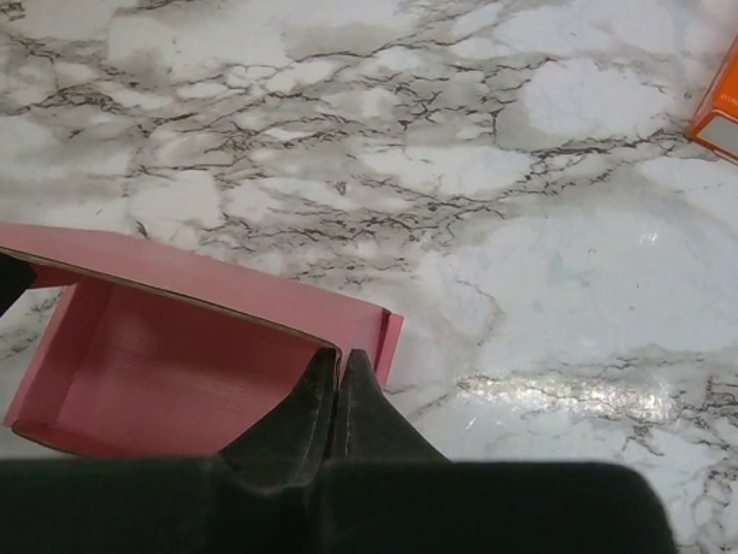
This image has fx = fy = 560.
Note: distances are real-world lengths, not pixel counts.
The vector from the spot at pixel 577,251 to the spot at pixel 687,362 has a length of 6.2 centimetres.
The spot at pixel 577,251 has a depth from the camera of 23.7 centimetres.
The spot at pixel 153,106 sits 26.7 centimetres from the camera.
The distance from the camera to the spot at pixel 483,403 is 22.0 centimetres.
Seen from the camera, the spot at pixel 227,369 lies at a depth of 21.7 centimetres.
